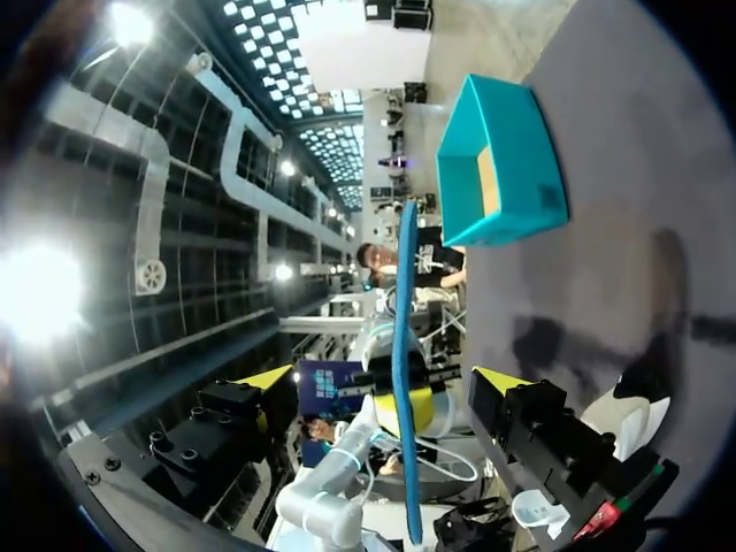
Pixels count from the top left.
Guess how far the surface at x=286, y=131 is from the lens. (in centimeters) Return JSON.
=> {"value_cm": 621.6}
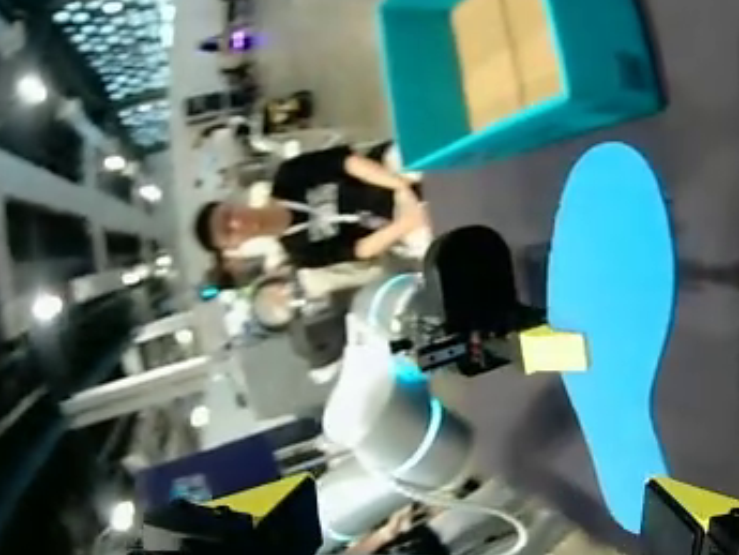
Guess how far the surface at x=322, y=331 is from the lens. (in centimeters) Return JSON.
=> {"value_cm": 269.2}
